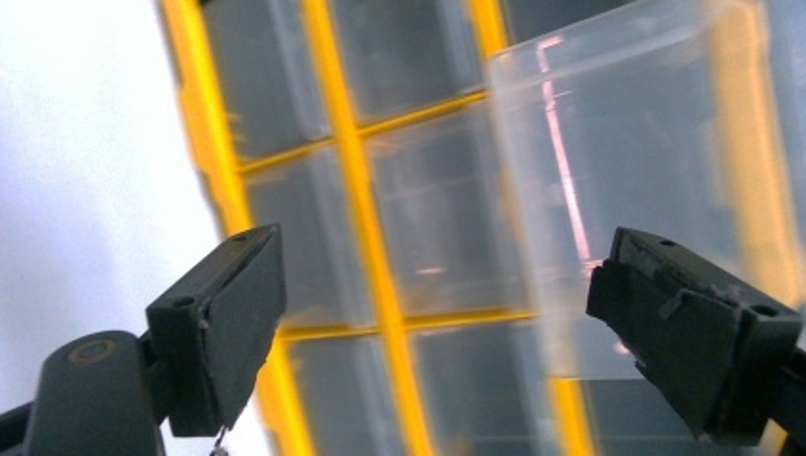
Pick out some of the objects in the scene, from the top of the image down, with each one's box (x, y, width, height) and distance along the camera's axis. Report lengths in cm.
- clear plastic container: [203, 0, 128, 160]; 26.4 cm
- clear plastic container: [329, 0, 152, 124]; 23.4 cm
- clear plastic container: [490, 0, 316, 454]; 19.5 cm
- yellow rack: [162, 0, 640, 456]; 18.2 cm
- clear plastic container: [367, 104, 158, 211]; 23.8 cm
- clear plastic container: [245, 148, 129, 179]; 27.0 cm
- clear plastic container: [289, 338, 116, 118]; 27.7 cm

